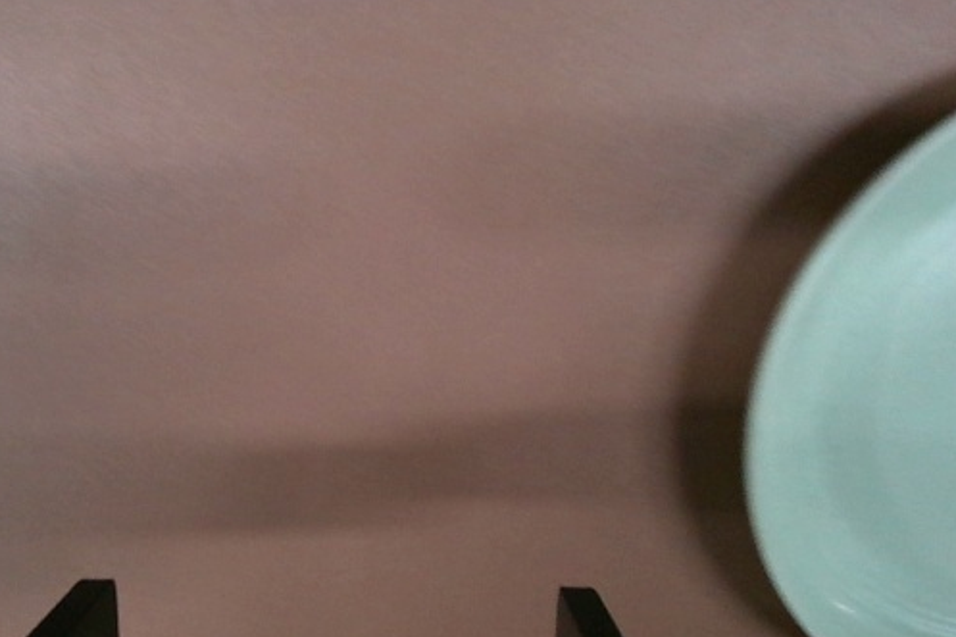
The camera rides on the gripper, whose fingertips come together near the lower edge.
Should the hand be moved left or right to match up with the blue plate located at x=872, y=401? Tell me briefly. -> I'd say right.
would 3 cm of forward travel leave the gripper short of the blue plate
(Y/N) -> Y
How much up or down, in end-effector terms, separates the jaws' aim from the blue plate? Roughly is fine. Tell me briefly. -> Approximately 4 cm up.
